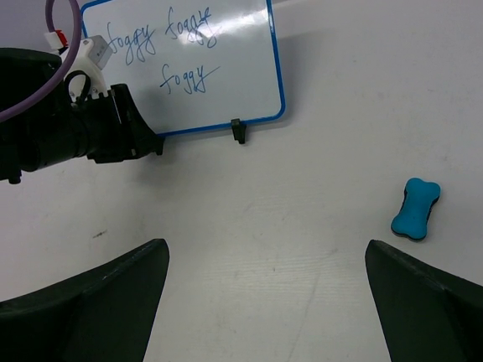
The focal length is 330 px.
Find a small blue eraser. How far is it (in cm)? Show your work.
Pixel: (422, 194)
Edges: (406, 236), (425, 182)
Apparent span = sqrt((425 - 406)^2 + (236 - 182)^2) = 57 px
True span: about 6.8 cm
Depth = focal length * true span / apparent span = 330 * 6.8 / 57 = 39.4 cm
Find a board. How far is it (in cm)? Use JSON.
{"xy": [196, 62], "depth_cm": 47.9}
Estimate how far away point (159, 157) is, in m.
0.547
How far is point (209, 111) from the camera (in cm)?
49.8
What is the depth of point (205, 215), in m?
0.483
